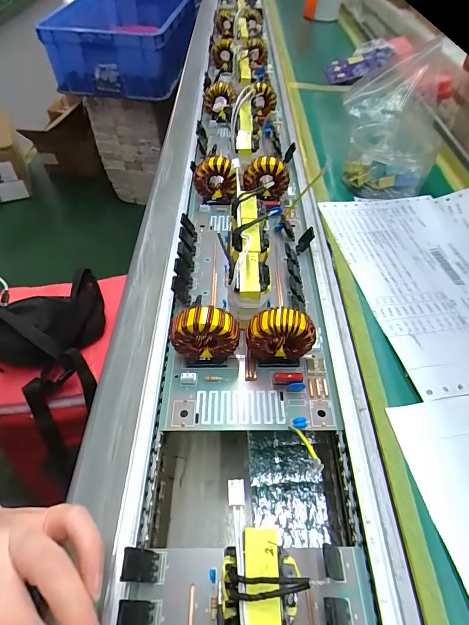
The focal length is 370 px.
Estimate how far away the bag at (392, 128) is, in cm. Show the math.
Opposite edges: (397, 59), (397, 198)
True size: about 15.9 cm
Apparent size = 198 - 59 = 139 px
Depth = focal length * true size / apparent size = 370 * 15.9 / 139 = 42.3 cm
